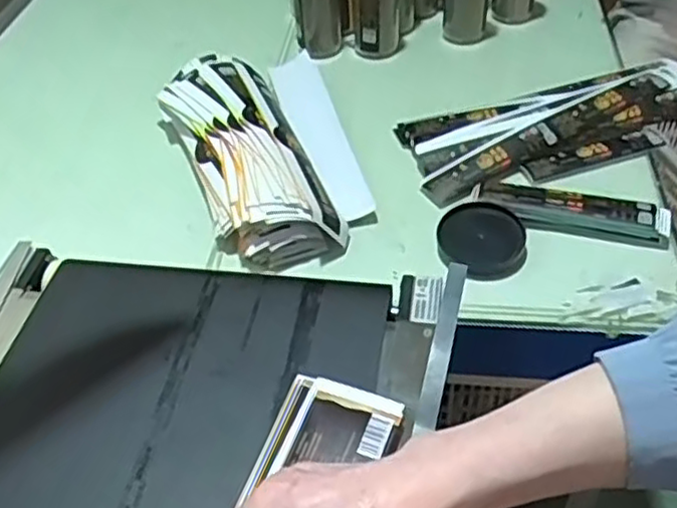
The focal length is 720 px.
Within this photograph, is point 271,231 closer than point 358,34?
Yes

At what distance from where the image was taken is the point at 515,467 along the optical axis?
382mm

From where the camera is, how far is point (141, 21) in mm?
1089

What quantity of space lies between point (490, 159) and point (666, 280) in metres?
0.235

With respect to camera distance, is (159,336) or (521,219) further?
(521,219)

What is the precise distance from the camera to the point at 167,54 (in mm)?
1014

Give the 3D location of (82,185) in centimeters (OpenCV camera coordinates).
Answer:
(-31.0, -8.4, 87.1)

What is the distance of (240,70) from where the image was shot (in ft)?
3.023

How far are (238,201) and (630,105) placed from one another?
0.501 metres

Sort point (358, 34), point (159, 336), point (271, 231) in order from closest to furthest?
point (159, 336) < point (271, 231) < point (358, 34)

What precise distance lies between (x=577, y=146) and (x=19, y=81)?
74.3 cm

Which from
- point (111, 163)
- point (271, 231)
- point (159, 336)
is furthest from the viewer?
point (111, 163)

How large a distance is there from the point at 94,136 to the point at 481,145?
49.0cm

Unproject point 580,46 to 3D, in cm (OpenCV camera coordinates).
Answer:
(35.9, -30.8, 106.5)

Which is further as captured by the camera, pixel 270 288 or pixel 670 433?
pixel 270 288

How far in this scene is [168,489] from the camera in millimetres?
489

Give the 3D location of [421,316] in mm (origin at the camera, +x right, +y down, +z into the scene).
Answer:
(68, 51, 589)

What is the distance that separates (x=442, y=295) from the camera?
59.0 centimetres

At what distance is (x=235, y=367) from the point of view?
55.2 centimetres

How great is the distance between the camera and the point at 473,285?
71.8 centimetres

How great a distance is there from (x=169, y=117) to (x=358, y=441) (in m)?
0.555

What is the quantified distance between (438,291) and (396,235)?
0.183 meters

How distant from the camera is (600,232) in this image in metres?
0.756
